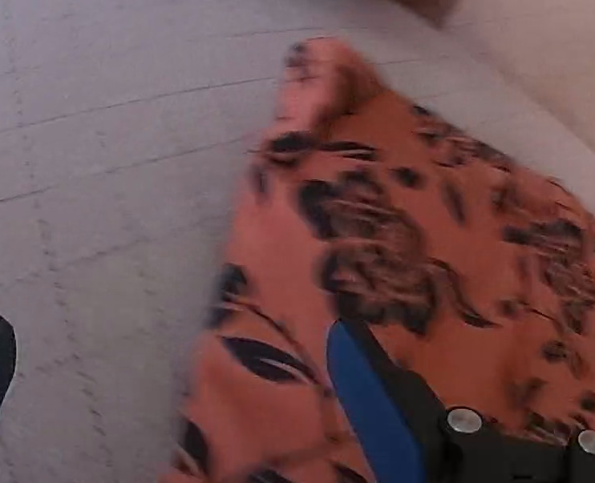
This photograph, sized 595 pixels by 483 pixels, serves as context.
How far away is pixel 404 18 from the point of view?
1.326 feet

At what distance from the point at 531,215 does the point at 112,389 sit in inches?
11.11

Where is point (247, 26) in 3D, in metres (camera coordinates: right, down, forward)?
(-0.027, -0.137, 0.290)

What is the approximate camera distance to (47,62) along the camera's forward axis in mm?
209

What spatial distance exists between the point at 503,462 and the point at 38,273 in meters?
0.164

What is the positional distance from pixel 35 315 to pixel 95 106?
0.351ft

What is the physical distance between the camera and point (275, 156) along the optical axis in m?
0.224

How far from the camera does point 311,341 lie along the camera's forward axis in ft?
0.600

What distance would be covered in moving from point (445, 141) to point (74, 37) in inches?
9.04

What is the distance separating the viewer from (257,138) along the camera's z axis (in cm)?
24.7

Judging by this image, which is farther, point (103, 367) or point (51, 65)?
point (51, 65)

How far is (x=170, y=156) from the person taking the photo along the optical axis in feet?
0.714

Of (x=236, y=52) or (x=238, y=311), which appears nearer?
(x=238, y=311)

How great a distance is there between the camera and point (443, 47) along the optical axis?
0.411 m

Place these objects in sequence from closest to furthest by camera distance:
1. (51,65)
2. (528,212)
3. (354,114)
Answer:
(51,65), (354,114), (528,212)

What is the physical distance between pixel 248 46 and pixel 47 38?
0.120m

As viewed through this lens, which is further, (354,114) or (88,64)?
(354,114)

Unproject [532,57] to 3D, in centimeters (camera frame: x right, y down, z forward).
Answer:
(26.9, -18.5, 46.5)

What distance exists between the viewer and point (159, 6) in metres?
0.263

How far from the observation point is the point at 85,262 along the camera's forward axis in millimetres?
176

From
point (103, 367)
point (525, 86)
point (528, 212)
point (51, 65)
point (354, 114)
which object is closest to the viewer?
point (103, 367)

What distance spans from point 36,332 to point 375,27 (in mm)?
336

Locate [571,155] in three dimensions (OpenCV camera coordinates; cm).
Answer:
(28.7, -7.6, 44.1)
